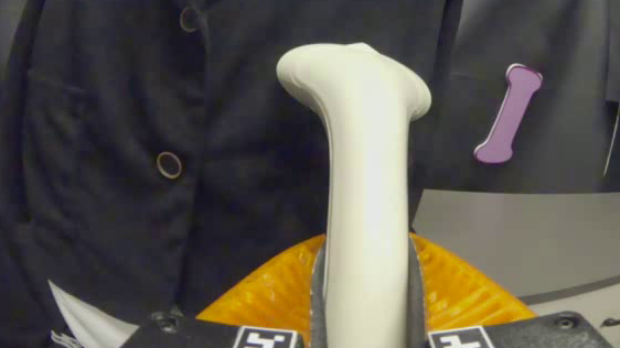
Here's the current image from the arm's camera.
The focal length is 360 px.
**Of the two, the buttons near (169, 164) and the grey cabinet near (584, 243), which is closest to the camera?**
buttons

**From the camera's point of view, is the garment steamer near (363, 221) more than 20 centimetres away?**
No.

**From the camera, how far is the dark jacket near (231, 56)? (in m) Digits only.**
0.237

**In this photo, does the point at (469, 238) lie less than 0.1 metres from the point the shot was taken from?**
No.

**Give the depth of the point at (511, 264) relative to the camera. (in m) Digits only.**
0.279

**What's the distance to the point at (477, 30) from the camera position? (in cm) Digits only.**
72.8

